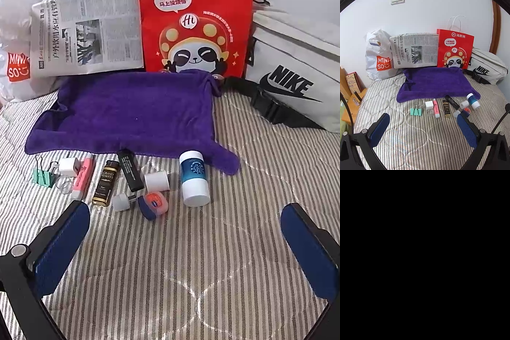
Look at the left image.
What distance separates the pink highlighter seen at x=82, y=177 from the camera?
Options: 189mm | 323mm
323mm
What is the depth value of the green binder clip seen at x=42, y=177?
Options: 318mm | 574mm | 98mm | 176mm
318mm
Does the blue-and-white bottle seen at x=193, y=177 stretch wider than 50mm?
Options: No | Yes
No
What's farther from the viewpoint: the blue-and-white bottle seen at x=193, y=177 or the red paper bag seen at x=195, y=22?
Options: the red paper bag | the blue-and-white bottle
the red paper bag
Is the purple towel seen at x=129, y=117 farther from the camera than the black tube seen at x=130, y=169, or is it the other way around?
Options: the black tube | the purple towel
the purple towel
